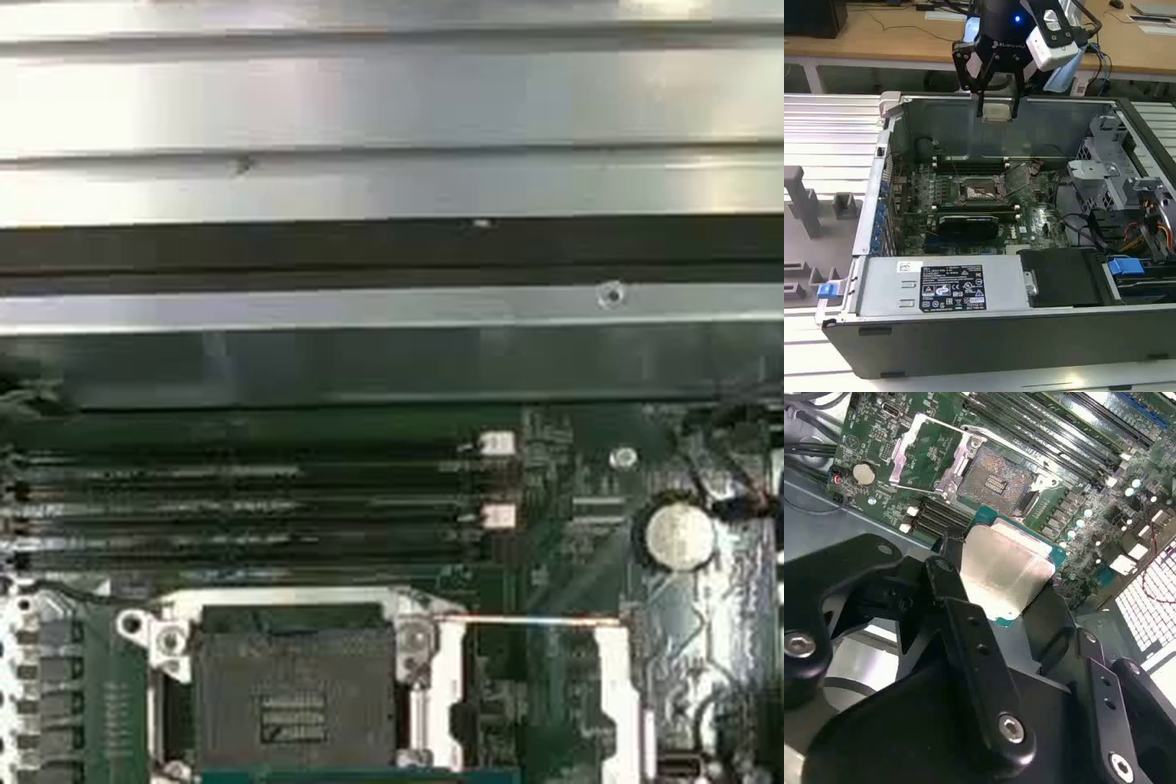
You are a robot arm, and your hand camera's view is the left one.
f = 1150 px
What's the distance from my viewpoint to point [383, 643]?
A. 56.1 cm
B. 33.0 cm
B.
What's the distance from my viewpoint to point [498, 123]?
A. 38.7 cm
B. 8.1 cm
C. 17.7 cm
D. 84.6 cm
A.
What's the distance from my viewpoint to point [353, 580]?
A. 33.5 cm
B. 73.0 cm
A.
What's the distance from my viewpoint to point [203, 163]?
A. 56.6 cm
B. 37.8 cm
B.
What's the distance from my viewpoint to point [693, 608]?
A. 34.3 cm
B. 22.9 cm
A.
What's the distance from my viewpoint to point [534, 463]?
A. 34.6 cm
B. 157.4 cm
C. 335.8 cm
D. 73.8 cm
A.
